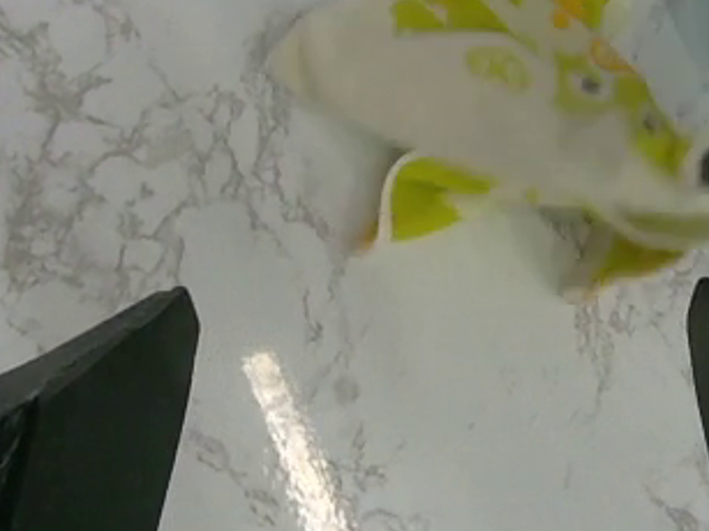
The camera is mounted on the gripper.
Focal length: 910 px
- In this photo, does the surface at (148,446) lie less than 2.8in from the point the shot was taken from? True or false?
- False.
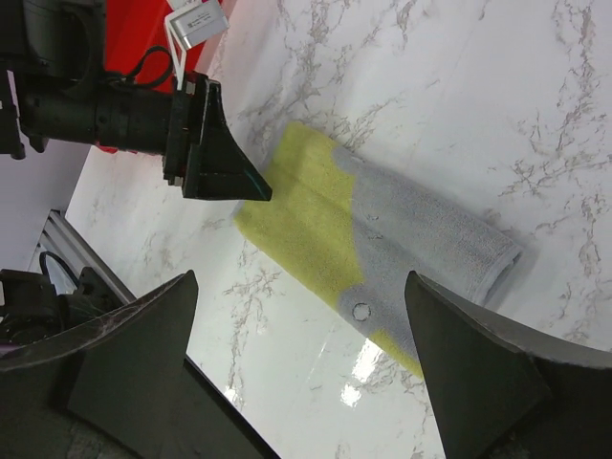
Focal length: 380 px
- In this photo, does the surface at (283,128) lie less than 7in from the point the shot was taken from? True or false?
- False.
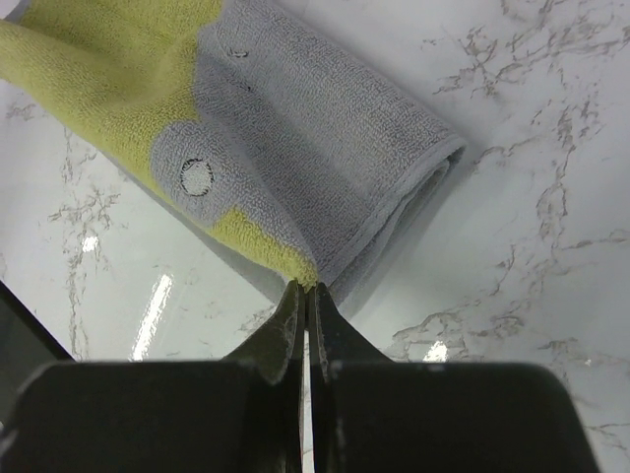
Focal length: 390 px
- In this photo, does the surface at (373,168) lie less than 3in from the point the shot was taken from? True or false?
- False.
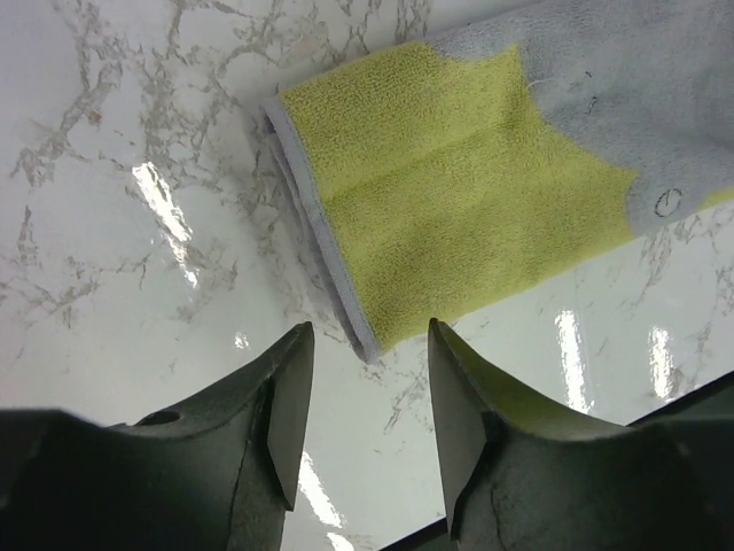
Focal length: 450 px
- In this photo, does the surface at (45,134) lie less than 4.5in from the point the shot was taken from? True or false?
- False.
